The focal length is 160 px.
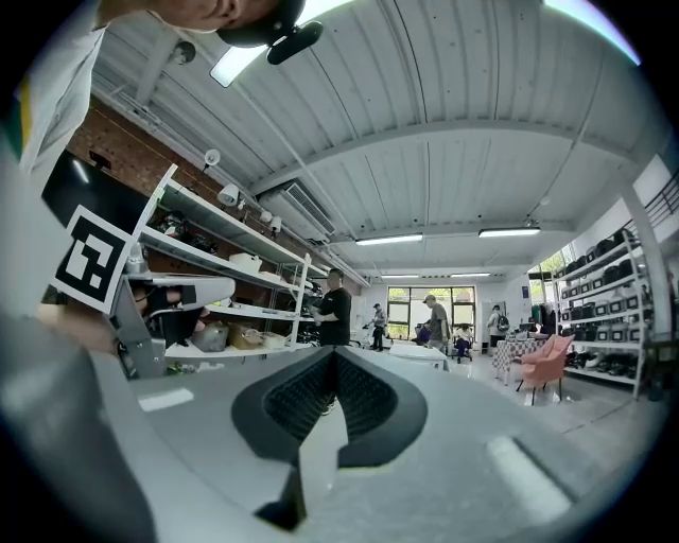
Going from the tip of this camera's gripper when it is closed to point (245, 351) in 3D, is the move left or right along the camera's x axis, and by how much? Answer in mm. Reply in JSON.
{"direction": "left", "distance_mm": 938}

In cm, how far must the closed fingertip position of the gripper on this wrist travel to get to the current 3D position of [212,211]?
166.8

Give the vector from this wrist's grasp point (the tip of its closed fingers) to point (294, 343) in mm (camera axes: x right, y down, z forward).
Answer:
(-584, 986, 1944)

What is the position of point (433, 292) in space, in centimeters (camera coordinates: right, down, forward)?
(335.5, 86.6, 512.1)

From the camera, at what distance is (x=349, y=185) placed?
210.6 centimetres

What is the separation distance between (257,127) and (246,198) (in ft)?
3.27

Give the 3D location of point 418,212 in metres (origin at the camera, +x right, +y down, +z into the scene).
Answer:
(1.335, -0.906, 2.416)

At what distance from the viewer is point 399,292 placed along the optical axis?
5495mm

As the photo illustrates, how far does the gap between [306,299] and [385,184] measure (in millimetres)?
2457

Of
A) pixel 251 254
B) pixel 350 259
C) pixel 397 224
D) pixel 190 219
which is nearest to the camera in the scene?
pixel 190 219

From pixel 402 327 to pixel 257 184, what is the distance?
5680 mm

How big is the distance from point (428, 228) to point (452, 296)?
3.63 metres

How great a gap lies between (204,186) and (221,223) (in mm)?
928

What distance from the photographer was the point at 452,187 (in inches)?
69.87

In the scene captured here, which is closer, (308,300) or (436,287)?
(308,300)

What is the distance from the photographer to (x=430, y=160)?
4.952ft

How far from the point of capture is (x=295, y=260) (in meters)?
2.26

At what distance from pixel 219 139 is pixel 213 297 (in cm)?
241.4

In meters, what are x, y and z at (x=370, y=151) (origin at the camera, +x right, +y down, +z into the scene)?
(0.325, -1.138, 1.356)

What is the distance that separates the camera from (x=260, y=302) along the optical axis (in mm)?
2296

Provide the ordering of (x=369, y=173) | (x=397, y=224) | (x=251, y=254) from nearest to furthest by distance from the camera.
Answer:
(x=369, y=173), (x=251, y=254), (x=397, y=224)

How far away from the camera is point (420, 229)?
273.1 cm

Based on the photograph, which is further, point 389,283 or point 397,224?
point 389,283

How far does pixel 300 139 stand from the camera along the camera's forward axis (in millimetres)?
1488

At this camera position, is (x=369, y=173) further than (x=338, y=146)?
Yes

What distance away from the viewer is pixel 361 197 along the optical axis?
2.32 m

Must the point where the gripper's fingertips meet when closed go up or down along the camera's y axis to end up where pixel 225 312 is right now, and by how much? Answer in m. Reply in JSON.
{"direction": "down", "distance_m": 0.347}
